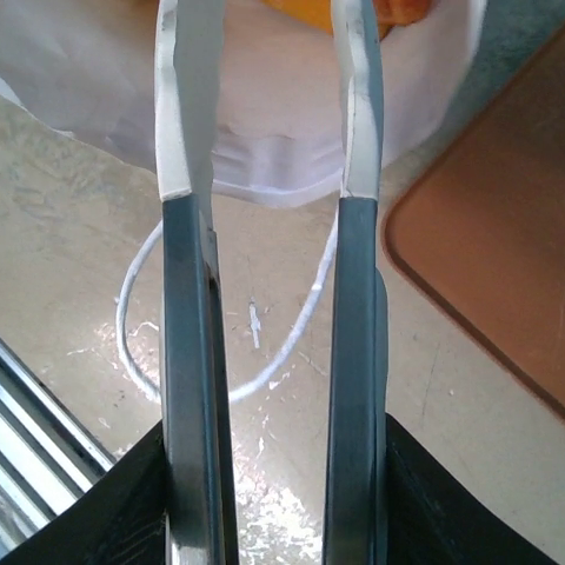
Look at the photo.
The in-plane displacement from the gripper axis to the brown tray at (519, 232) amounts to 16.4 centimetres right and 4.2 centimetres down.
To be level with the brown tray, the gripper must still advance 22.2 centimetres.
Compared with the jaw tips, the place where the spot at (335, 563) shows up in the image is lower.
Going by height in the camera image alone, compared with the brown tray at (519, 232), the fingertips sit lower.
